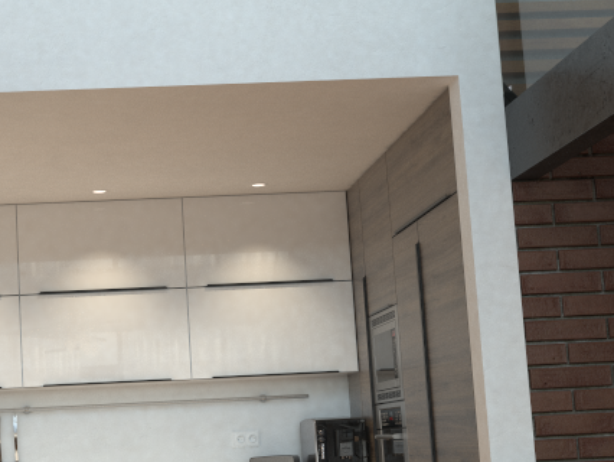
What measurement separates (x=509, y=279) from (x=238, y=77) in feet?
3.95

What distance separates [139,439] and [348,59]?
283 cm

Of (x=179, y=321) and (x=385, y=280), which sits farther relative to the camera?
(x=179, y=321)

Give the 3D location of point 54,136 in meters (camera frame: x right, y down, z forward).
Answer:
(-1.03, -0.39, 5.16)

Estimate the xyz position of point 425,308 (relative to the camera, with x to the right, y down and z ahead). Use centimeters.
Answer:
(48, 32, 531)

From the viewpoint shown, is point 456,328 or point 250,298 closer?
point 456,328

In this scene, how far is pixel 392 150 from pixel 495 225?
117cm

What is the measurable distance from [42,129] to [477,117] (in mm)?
1686

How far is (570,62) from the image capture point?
4.14 meters

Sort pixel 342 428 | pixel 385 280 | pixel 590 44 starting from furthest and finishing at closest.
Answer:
1. pixel 342 428
2. pixel 385 280
3. pixel 590 44

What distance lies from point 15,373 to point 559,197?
2.98 metres

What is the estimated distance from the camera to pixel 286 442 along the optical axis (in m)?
6.82

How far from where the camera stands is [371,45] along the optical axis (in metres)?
4.72

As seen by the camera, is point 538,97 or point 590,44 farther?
point 538,97

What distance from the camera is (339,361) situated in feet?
21.7

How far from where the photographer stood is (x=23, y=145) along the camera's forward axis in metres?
5.26

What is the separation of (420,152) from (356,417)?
1.70 m

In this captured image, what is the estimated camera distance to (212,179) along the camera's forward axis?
6.25 meters

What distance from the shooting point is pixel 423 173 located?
5.28 meters

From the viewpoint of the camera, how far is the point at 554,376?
463cm

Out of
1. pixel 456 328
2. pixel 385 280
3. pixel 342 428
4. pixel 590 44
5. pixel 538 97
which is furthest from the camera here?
pixel 342 428

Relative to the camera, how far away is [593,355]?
4662 mm

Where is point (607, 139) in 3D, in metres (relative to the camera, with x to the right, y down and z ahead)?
(1.08, -0.33, 4.81)
